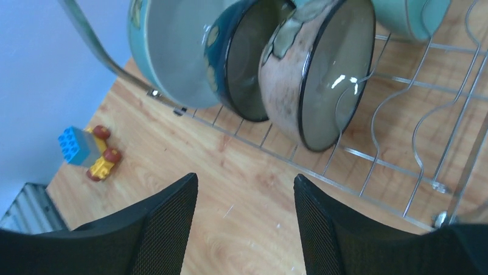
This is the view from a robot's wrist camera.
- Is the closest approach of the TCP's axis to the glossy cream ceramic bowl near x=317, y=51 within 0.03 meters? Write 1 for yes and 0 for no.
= 0
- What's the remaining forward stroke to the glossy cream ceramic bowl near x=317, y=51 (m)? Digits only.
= 0.077
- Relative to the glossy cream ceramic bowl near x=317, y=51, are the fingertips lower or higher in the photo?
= lower
